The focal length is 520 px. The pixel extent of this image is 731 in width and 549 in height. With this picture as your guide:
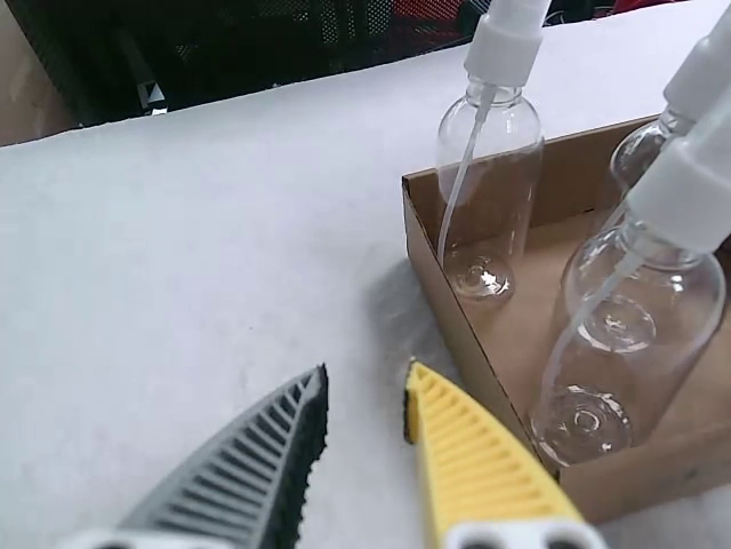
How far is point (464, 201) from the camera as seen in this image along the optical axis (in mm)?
223

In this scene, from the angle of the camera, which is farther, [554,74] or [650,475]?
[554,74]

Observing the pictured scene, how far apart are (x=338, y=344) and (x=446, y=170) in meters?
0.10

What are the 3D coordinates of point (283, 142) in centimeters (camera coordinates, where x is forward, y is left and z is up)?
(36.5, 5.2, 9.1)

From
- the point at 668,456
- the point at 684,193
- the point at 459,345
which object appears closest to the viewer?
the point at 684,193

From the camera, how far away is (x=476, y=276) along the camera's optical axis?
0.835 ft

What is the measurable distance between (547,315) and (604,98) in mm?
201

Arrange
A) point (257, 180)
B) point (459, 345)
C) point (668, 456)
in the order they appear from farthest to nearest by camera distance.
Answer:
point (257, 180)
point (459, 345)
point (668, 456)

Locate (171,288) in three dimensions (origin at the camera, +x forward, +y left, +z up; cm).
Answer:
(28.6, 10.2, -1.0)

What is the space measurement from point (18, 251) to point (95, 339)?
0.314 ft

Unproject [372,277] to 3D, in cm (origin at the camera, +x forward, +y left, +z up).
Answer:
(28.4, -0.9, -0.3)

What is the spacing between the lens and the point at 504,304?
0.869ft

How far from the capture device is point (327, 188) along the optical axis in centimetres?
33.3

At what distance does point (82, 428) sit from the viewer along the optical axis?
240mm

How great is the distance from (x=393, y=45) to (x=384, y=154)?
278 millimetres

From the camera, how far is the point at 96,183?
13.68 inches

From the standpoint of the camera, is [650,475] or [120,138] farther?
[120,138]

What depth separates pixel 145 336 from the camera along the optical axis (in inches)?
10.46

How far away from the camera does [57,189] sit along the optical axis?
1.139ft

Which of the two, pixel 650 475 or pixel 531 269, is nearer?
pixel 650 475

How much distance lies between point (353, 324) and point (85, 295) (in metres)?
0.15

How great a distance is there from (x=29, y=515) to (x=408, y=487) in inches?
6.34

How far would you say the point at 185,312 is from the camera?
0.27 meters
